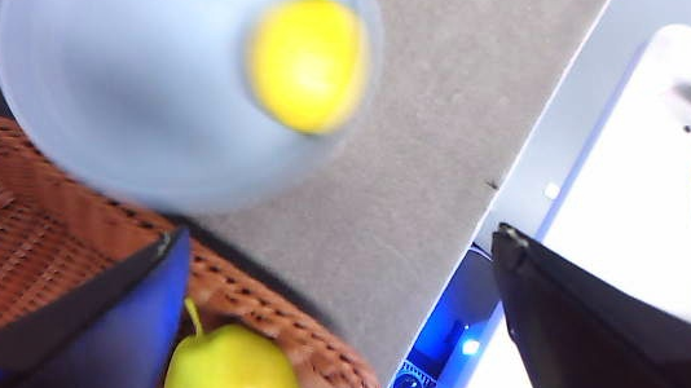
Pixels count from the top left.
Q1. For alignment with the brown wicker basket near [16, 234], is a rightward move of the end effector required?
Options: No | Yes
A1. No

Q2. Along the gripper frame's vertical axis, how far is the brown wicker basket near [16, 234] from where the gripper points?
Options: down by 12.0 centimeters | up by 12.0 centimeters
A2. down by 12.0 centimeters

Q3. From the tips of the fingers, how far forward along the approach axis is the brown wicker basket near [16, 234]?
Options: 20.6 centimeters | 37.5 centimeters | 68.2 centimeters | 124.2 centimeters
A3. 20.6 centimeters

